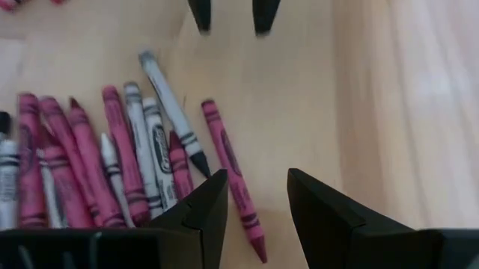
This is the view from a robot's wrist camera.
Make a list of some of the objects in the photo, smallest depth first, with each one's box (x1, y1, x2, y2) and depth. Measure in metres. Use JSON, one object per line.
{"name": "pink crayon", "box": [43, 127, 94, 228], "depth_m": 0.111}
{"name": "pink crayon", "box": [69, 98, 126, 227], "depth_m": 0.112}
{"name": "white crayon", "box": [37, 149, 68, 229], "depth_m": 0.112}
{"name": "pink crayon", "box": [19, 93, 47, 228], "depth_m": 0.114}
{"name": "pink crayon", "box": [103, 86, 150, 226], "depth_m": 0.116}
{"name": "white crayon", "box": [124, 82, 165, 219], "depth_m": 0.120}
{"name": "pink crayon", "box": [201, 99, 267, 263], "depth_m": 0.123}
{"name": "pink crayon", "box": [169, 131, 194, 200], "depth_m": 0.123}
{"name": "white crayon", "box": [101, 133, 135, 228], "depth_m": 0.125}
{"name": "white crayon", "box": [143, 98, 177, 211], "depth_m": 0.131}
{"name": "pink crayon", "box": [40, 96, 103, 226], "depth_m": 0.132}
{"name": "white crayon", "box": [140, 51, 203, 157], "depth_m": 0.136}

